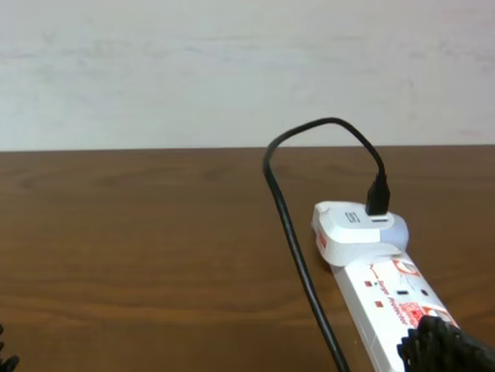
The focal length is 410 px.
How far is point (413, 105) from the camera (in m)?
0.58
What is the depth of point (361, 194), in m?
0.47
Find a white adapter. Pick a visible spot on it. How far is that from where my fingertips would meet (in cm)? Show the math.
Where the fingertips would meet: at (194, 362), depth ~ 9.5 cm
White adapter: at (389, 295), depth ~ 30.5 cm
Ahead = object depth - fingertip depth = 30.5 - 9.5 = 21.0 cm
Right of the fingertips ~ 14.5 cm
Down from the fingertips ~ 2.8 cm
Distance = sqrt(ahead**2 + right**2 + down**2) = sqrt(21.0**2 + 14.5**2 + 2.8**2) = 25.7 cm
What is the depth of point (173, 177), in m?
0.54
